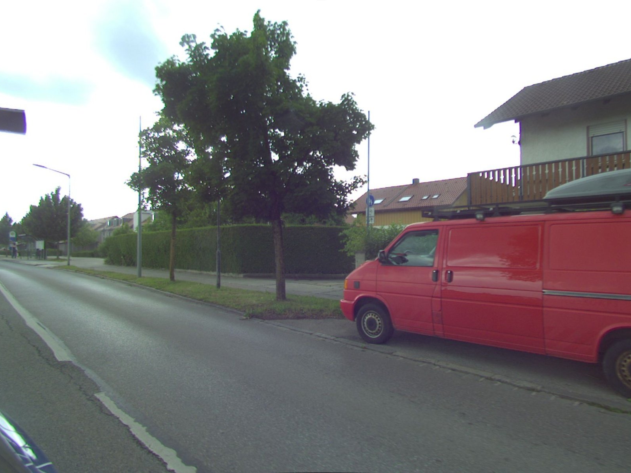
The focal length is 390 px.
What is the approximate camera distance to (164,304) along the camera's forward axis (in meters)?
10.5

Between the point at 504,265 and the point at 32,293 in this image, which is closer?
the point at 504,265

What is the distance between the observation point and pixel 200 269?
19312mm

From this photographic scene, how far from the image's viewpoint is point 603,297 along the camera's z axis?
393cm

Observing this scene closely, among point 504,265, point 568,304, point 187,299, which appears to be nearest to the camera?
point 568,304

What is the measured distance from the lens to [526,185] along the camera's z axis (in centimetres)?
1268

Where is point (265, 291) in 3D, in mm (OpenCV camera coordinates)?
(-1589, 1684, 12541)

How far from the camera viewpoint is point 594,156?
11357 mm

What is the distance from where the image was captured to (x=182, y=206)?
48.0 ft

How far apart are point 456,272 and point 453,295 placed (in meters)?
0.28

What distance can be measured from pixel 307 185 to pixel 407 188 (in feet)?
109

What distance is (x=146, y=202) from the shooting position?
1459 centimetres

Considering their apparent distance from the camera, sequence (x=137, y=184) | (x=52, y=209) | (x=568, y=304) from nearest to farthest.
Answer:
(x=568, y=304), (x=137, y=184), (x=52, y=209)

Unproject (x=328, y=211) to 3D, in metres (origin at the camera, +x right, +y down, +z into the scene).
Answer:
(0.33, -0.58, 9.59)

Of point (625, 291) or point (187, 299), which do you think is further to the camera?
point (187, 299)

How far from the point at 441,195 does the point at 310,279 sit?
22.3m

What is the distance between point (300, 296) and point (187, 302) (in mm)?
3075

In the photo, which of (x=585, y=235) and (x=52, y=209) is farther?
(x=52, y=209)

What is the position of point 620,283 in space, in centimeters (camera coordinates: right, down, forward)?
(303, 45, 385)

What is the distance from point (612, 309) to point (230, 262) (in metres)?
15.0

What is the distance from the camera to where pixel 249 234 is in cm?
1687

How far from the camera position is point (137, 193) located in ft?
47.0

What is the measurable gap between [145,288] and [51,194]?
3385cm
